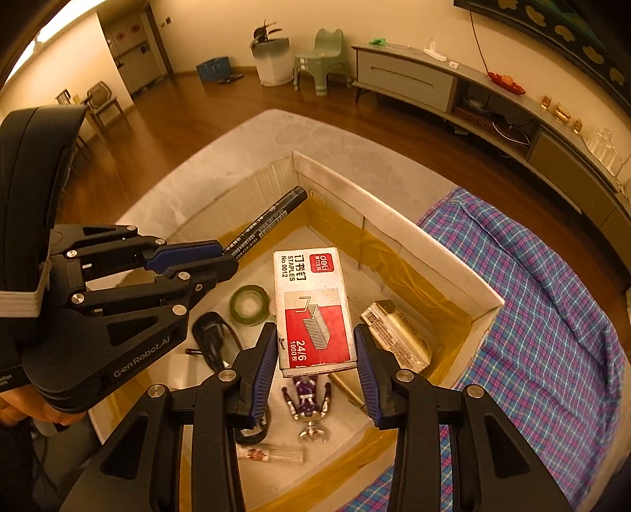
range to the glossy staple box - 12.4 centimeters
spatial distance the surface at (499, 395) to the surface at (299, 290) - 26.5 centimeters
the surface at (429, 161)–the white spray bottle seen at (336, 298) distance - white spray bottle not found
